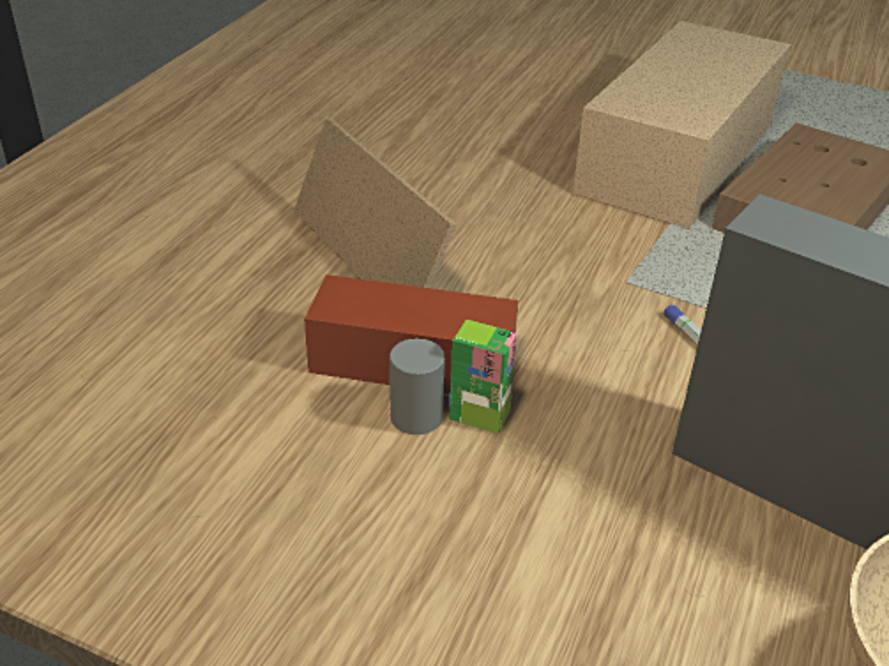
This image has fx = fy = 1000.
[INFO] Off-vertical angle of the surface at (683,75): 90 degrees
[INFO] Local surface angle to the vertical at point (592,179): 0 degrees
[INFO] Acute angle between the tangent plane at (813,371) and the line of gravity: 0 degrees
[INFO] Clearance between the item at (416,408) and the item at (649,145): 28.0 cm
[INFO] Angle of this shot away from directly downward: 51 degrees
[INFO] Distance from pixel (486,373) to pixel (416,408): 4.8 cm
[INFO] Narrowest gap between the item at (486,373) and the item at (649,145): 26.1 cm
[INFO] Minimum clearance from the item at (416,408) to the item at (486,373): 0.4 cm
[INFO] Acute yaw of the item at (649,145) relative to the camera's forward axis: 30 degrees
